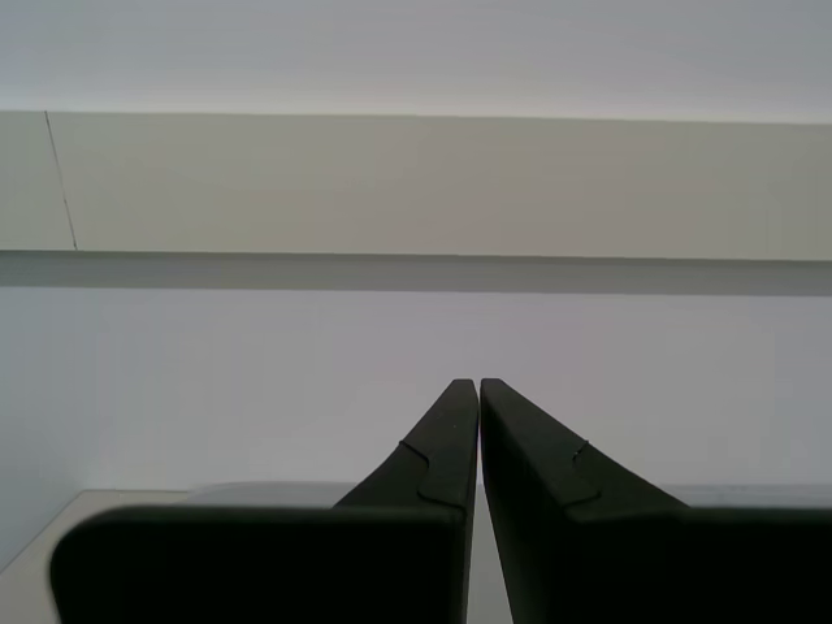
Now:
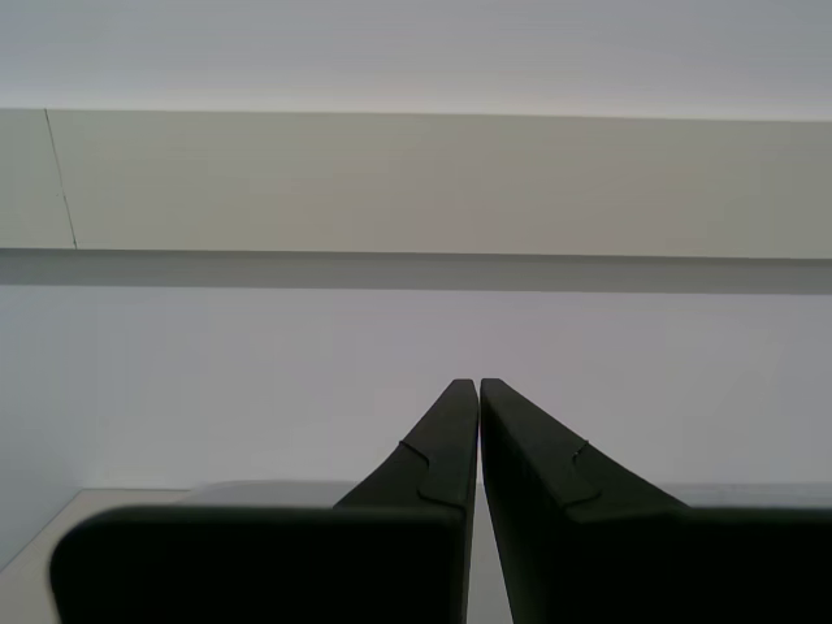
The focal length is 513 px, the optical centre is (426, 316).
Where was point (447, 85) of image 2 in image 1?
[447, 86]
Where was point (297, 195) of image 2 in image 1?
[296, 197]
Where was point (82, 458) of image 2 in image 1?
[83, 459]
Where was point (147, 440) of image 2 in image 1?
[148, 441]
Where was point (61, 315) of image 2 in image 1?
[62, 316]
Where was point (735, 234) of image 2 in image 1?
[735, 235]
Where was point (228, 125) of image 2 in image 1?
[227, 127]
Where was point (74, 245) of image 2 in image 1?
[75, 246]
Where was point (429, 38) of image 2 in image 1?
[429, 39]
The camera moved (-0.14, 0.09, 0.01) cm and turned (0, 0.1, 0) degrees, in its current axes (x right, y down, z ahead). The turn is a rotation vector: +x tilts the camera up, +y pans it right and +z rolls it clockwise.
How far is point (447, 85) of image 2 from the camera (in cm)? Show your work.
Match in image 1: (447, 86)
Lens distortion: small
With the camera's turn undone = (447, 86) rotated by (0, -0.1, 0) degrees = (446, 86)
Disparity in x = 446 - 447 = -1 px, too small to triangulate
Depth ≈ 42.3 cm
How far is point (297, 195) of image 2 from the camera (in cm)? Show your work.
Match in image 1: (296, 197)
Lens distortion: small
With the camera's turn undone = (296, 197) rotated by (0, -0.1, 0) degrees = (295, 197)
Disparity in x = 295 - 297 = -2 px, too small to triangulate
Depth ≈ 42.9 cm
